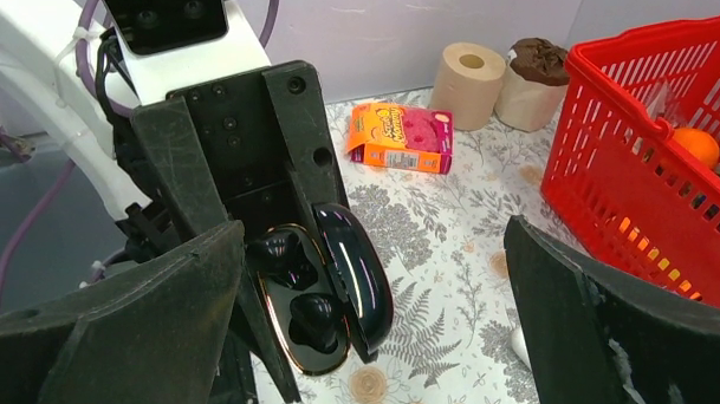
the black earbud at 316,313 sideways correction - Left by 1.9 cm
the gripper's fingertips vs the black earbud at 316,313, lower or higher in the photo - Higher
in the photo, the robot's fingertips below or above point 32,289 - Above
